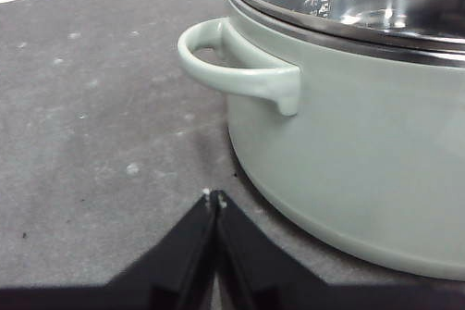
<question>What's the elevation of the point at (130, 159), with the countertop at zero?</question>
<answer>0.0 cm</answer>
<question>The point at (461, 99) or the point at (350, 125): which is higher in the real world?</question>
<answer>the point at (461, 99)</answer>
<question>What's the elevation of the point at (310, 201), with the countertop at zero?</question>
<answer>4.6 cm</answer>
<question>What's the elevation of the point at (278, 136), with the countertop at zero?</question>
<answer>7.9 cm</answer>
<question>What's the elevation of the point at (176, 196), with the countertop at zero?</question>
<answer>0.0 cm</answer>
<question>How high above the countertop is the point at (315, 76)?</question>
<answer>12.1 cm</answer>
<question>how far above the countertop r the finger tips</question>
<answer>11.5 cm</answer>
